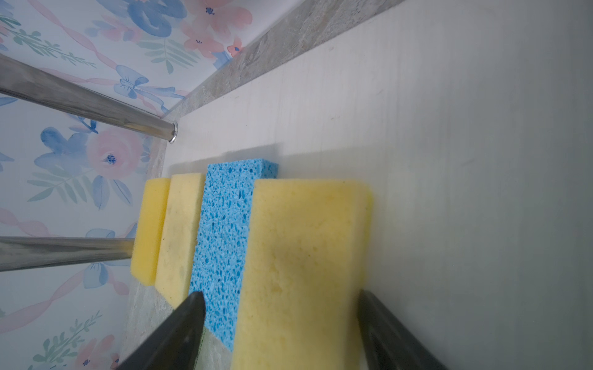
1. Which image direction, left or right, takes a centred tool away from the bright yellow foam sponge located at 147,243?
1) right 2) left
1) right
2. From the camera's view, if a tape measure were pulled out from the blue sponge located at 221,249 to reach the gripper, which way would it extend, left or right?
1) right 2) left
1) right
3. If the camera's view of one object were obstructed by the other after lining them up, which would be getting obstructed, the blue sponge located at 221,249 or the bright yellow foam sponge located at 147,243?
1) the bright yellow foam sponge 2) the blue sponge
1) the bright yellow foam sponge
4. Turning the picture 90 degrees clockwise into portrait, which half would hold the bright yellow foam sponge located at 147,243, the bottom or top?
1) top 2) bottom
1) top
